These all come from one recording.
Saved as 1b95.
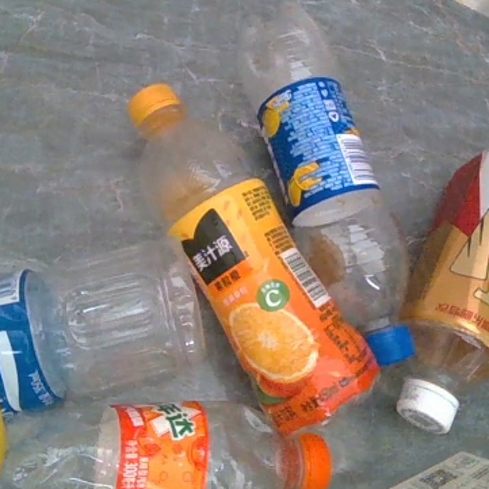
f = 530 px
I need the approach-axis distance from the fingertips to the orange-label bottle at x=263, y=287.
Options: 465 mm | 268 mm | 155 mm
155 mm

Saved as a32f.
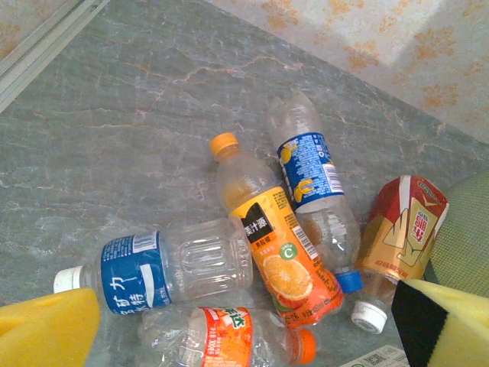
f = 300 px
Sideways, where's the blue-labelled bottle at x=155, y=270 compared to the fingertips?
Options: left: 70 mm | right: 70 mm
left: 70 mm

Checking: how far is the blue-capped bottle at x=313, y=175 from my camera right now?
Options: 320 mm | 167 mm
320 mm

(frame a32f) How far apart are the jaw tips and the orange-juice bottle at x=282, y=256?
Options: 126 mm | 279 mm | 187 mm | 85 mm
187 mm

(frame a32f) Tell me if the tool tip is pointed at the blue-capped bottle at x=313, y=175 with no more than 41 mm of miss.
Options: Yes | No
No

